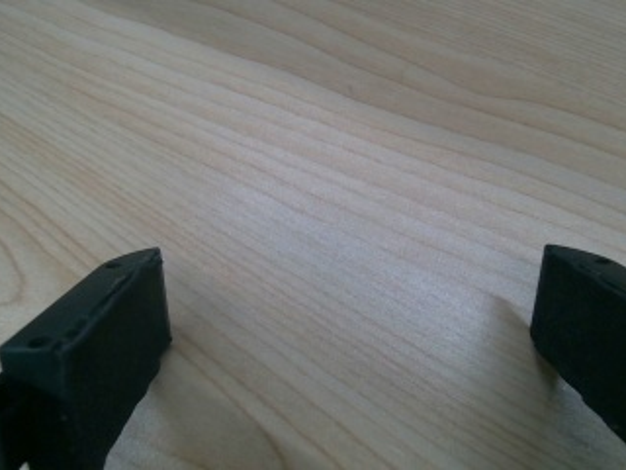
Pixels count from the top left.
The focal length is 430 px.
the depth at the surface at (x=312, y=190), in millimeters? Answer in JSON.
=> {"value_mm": 120}
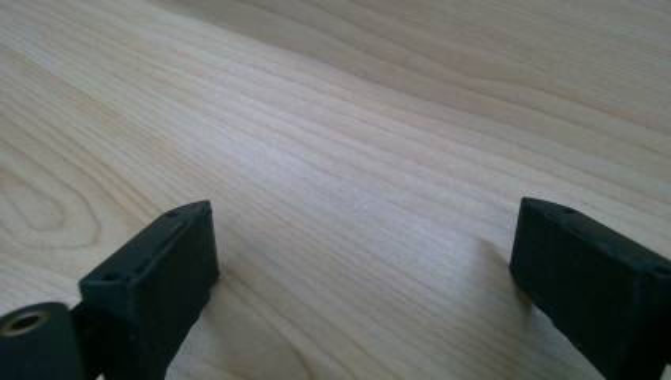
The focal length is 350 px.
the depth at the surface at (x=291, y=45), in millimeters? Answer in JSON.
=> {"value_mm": 146}
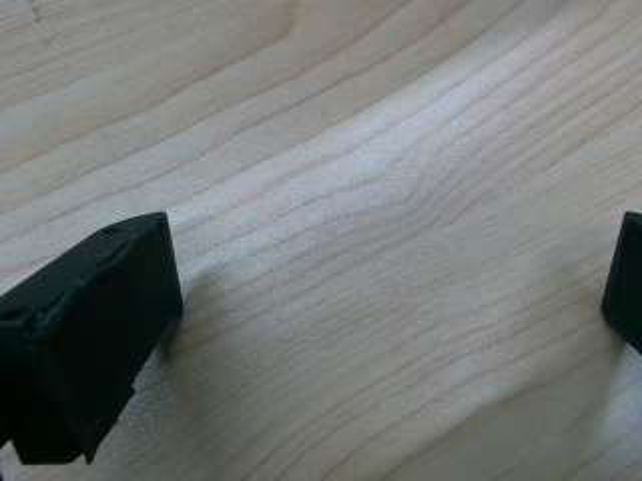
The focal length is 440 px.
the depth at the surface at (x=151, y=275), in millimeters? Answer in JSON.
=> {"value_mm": 80}
